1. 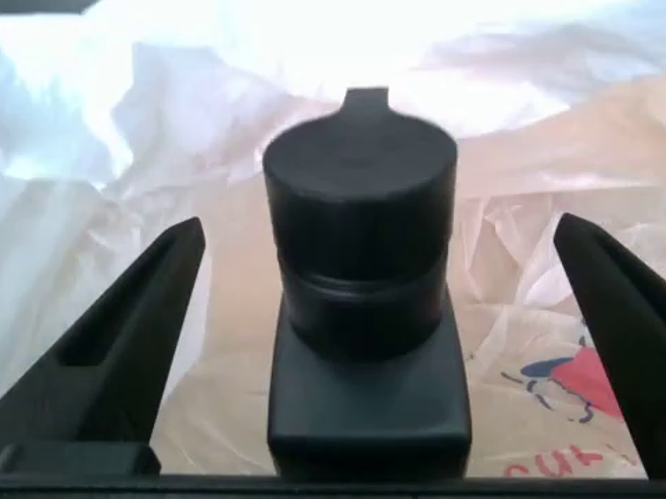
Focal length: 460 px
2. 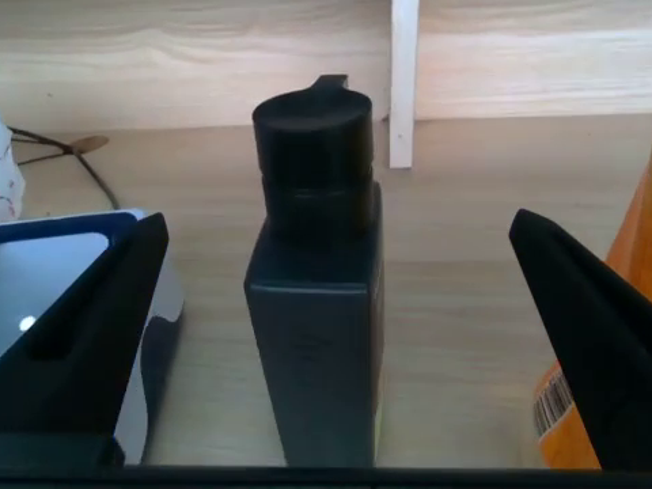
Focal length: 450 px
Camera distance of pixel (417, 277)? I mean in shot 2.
25.6 centimeters
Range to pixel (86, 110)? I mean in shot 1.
9.2 centimeters
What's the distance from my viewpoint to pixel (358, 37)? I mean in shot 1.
10.8 centimeters
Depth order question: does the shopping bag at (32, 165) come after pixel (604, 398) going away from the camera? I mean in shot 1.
no
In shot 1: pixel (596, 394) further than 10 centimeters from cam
yes
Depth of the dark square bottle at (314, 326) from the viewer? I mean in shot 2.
11.3 centimeters
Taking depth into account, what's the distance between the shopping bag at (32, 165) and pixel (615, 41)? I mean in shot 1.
12.8 centimeters
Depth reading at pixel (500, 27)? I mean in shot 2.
36.9 centimeters
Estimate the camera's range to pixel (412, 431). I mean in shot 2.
18.3 centimeters
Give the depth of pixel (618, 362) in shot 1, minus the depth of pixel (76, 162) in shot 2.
-34.3 centimeters
